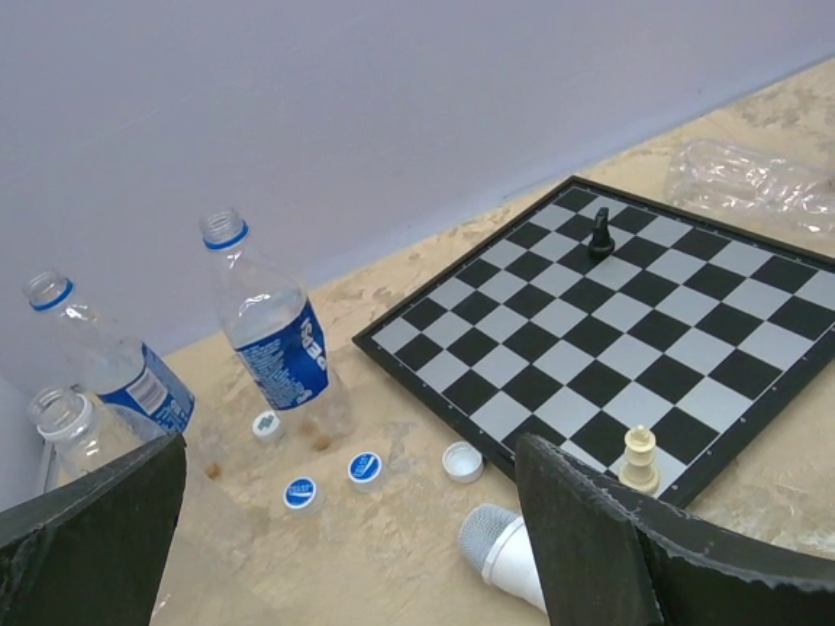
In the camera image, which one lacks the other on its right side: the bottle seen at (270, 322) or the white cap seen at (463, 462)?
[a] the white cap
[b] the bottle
a
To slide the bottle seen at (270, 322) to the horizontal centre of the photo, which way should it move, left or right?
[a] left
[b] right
b
